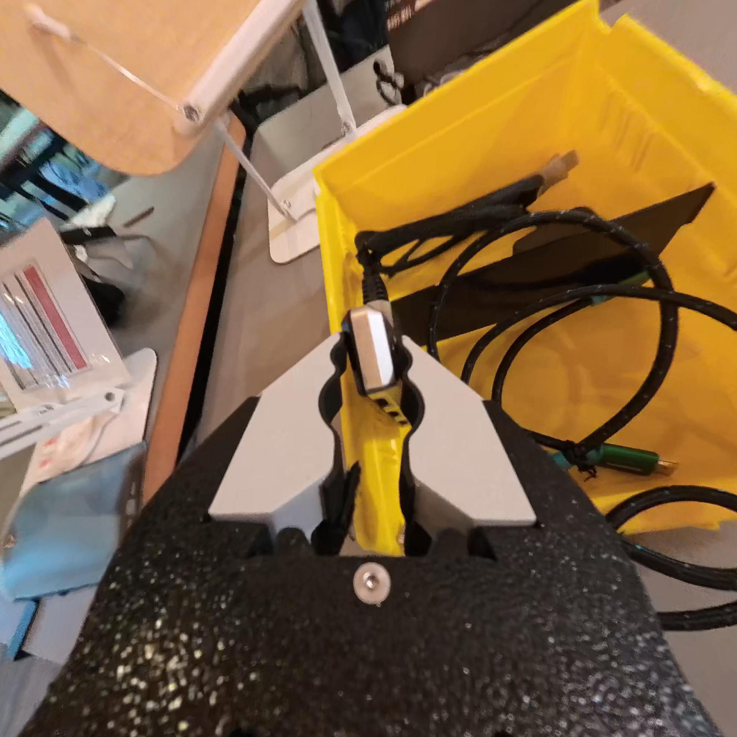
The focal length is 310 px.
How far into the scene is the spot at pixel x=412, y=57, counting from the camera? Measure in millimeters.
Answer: 430 mm
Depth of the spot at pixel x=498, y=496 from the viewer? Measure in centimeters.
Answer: 6.7 cm
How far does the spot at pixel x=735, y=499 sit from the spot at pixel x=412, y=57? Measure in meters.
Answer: 0.580 m
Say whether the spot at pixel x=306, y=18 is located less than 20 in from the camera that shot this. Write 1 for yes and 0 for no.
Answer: 1
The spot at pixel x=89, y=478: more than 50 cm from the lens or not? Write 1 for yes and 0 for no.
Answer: 0
